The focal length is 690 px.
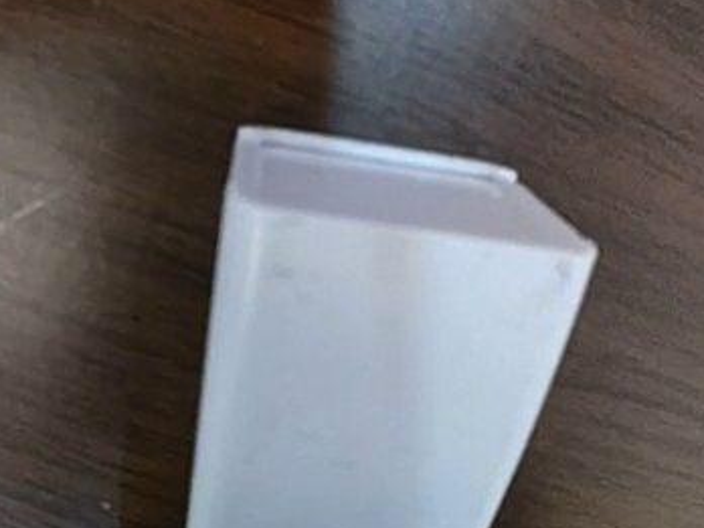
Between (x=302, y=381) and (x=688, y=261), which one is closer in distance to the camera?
(x=302, y=381)

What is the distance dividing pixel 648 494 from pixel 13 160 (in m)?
0.101

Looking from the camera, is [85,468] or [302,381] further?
[85,468]

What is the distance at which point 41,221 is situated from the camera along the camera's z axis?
7.0 cm

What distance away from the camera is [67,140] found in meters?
0.067

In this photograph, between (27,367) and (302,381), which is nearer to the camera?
(302,381)

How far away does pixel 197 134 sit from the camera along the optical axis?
0.068m

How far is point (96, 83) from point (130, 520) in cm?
6.0

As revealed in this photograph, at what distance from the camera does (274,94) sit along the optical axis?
68mm

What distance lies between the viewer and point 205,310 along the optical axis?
0.076m

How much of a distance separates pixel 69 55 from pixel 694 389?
0.092 metres

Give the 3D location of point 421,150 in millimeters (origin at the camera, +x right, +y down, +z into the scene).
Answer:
(7, -12, 72)

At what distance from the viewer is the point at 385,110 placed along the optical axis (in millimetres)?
70

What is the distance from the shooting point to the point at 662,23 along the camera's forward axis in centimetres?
6.9

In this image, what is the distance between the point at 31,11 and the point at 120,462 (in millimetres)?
57

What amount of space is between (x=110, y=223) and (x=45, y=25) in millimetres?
22

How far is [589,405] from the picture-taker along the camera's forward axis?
0.089 metres

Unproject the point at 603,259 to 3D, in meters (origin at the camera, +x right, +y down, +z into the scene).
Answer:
(0.031, 0.000, 0.080)

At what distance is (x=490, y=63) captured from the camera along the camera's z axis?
69mm

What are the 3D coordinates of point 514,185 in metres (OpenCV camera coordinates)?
(0.017, -0.008, 0.071)

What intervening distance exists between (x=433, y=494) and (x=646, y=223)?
0.043 metres
